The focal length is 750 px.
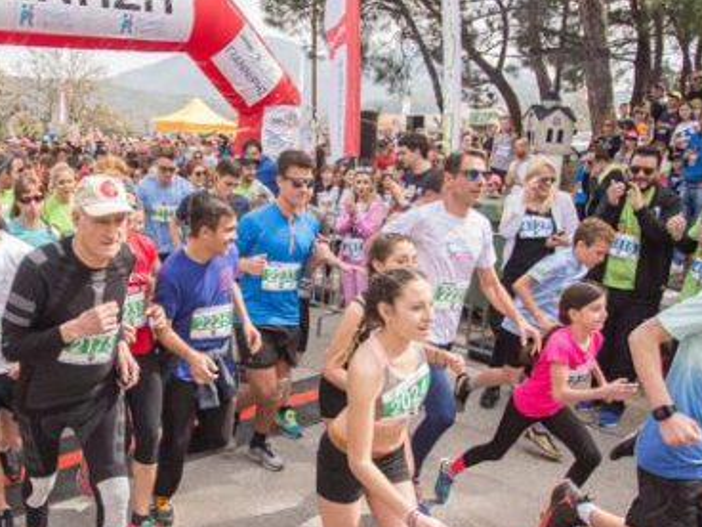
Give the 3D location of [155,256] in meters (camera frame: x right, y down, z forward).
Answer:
(-1.20, -0.04, 4.48)

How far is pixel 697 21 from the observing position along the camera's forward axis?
11.2m

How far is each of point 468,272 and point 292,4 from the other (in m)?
21.6

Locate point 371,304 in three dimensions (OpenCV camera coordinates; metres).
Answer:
(0.07, 0.18, 3.17)

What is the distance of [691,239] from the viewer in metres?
6.02

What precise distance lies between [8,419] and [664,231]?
489 centimetres

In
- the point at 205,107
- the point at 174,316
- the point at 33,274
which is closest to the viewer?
the point at 33,274

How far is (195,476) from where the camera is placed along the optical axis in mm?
4796

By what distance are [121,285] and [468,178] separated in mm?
2396

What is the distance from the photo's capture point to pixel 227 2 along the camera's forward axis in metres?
11.2

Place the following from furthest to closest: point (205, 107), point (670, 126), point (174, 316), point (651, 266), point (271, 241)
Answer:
point (205, 107) > point (670, 126) > point (651, 266) > point (271, 241) > point (174, 316)

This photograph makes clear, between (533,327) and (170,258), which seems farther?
(533,327)

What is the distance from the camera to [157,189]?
817cm

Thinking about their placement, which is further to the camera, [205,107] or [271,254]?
[205,107]

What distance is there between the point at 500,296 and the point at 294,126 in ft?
20.6

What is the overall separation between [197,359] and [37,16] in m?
7.31

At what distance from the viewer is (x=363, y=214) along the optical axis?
8.49 metres

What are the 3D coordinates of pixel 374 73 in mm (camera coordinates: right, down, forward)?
(766, -7034, 28647)

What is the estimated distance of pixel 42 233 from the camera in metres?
5.20

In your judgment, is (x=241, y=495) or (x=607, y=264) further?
(x=607, y=264)

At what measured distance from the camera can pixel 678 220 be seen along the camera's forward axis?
229 inches

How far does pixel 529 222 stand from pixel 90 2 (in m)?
6.67

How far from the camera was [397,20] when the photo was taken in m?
25.5
